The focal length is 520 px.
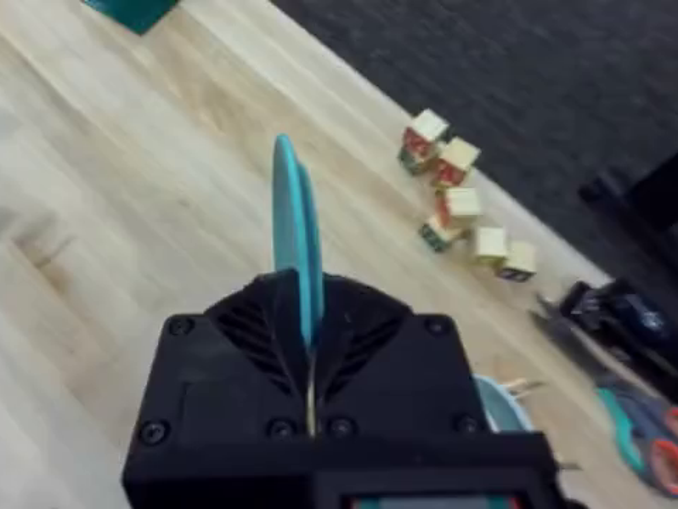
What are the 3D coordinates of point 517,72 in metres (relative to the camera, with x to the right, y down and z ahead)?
(0.610, -0.624, 1.806)

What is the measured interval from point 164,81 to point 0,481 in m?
0.43

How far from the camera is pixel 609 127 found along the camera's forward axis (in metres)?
1.77

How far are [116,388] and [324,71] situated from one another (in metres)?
0.42

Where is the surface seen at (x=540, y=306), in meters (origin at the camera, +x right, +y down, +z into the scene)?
(0.202, 0.052, 0.537)

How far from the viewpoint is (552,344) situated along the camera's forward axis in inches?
20.66

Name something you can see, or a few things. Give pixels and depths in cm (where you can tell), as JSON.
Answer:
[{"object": "bright cyan-blue plate", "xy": [298, 212]}, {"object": "table", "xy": [16, 283], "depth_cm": 47.2}]

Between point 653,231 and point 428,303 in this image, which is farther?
point 653,231

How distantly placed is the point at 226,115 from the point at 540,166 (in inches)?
53.04

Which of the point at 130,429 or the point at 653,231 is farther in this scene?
the point at 653,231

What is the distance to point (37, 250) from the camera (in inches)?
19.16

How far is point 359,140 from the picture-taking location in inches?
22.92

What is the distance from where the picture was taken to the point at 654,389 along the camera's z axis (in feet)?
1.70

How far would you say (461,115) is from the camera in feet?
5.62

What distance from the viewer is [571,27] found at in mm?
1916

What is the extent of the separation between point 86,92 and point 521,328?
530 millimetres

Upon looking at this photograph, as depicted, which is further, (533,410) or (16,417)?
(533,410)

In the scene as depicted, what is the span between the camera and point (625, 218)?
1.57 meters
